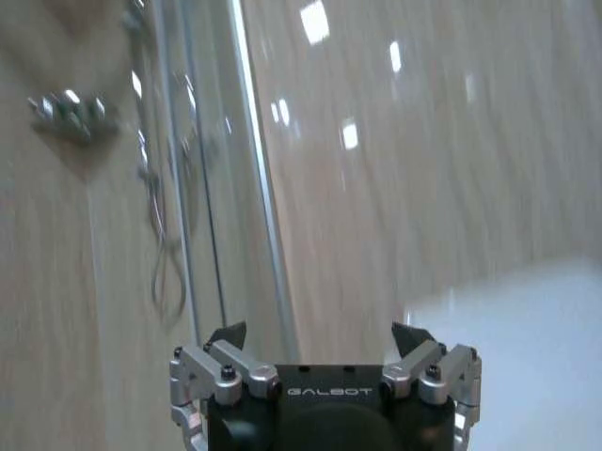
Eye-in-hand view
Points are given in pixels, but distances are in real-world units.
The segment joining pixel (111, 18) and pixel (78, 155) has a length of 49.3 centimetres.
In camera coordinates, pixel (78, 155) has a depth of 130.4 centimetres.
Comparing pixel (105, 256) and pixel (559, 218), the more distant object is pixel (105, 256).
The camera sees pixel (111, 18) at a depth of 137.4 centimetres.
